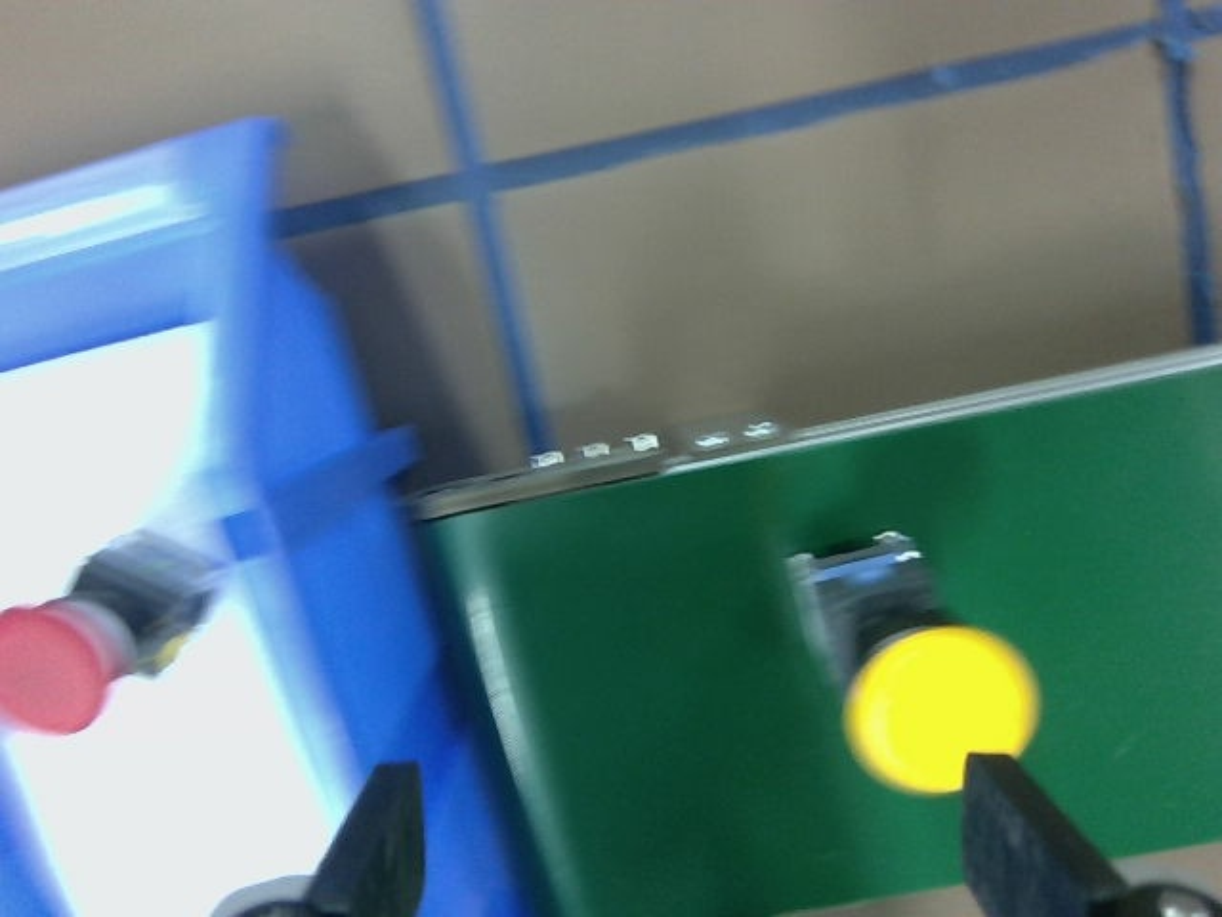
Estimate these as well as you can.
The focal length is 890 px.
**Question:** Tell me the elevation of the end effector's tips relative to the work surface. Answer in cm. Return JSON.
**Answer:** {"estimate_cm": 19.7}

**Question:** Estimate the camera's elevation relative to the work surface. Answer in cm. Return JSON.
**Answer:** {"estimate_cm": 34.6}

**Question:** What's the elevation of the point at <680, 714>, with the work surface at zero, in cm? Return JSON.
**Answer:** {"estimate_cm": 7.4}

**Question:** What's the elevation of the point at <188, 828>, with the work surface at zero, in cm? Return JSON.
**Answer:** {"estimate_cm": 6.8}

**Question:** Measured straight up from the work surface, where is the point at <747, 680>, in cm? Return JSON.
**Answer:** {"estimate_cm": 7.3}

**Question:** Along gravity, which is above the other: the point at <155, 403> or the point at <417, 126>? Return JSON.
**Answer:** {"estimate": "point at <155, 403>"}

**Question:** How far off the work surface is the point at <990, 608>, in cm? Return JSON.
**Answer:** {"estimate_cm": 7.2}

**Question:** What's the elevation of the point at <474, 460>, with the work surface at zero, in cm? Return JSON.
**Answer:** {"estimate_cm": 0.0}

